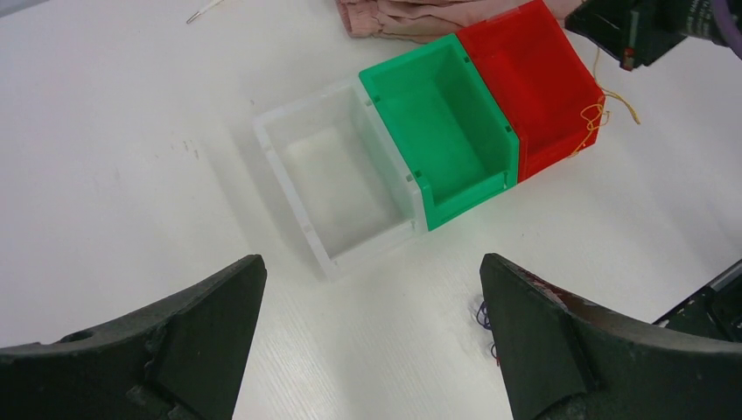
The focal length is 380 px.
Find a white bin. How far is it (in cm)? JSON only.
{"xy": [348, 185], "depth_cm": 44.7}
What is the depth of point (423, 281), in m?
0.437
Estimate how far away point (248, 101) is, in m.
0.455
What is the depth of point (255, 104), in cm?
45.5
